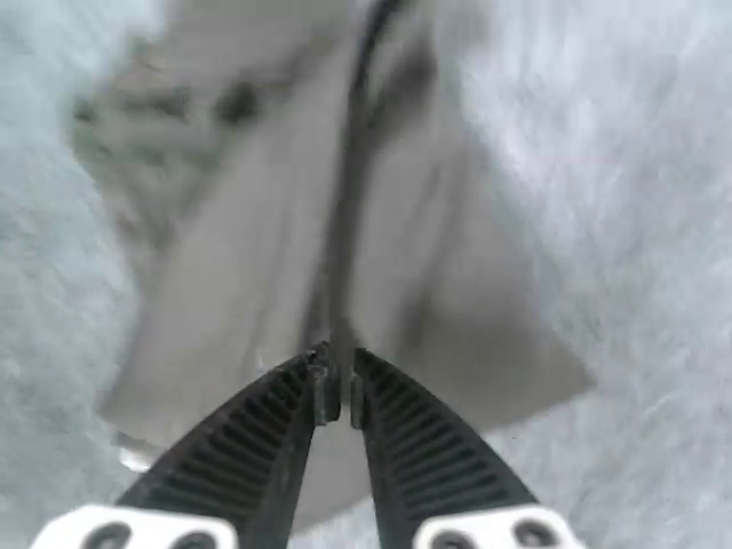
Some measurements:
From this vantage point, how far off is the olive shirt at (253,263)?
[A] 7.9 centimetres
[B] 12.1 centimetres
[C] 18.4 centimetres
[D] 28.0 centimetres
C
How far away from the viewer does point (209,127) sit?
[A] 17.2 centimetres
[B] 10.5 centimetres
A
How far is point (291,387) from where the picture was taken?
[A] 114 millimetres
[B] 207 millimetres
A
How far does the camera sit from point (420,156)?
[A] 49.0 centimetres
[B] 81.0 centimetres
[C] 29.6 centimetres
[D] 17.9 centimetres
D
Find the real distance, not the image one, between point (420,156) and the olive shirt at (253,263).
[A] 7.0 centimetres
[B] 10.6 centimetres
A
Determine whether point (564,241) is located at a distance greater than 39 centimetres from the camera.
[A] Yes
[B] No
B
